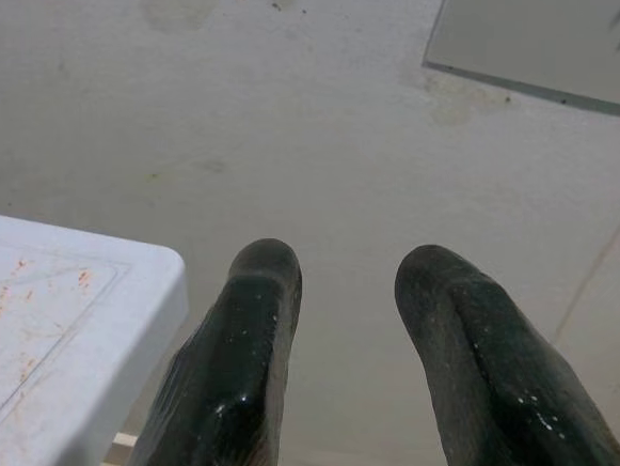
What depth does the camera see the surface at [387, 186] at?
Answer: About 517 mm.
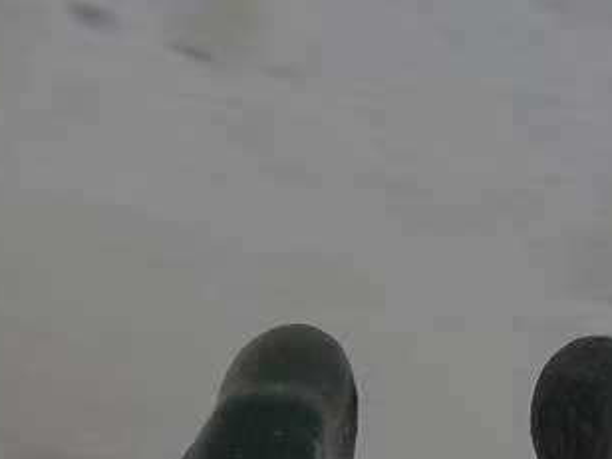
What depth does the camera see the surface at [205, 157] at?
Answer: About 294 mm.
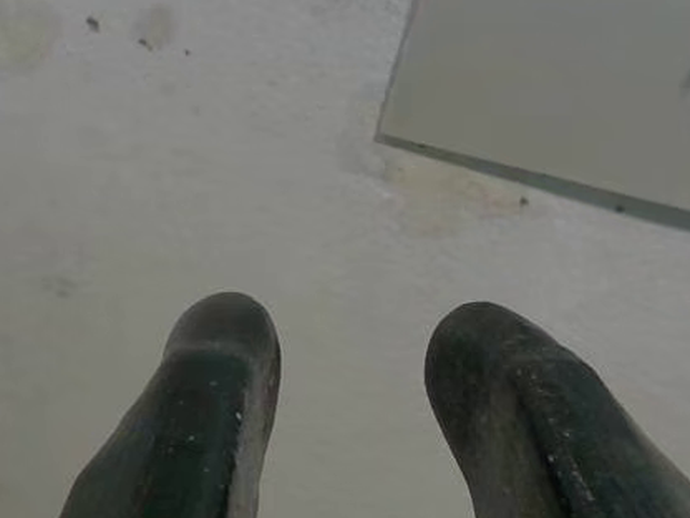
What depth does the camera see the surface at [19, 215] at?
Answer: About 501 mm.
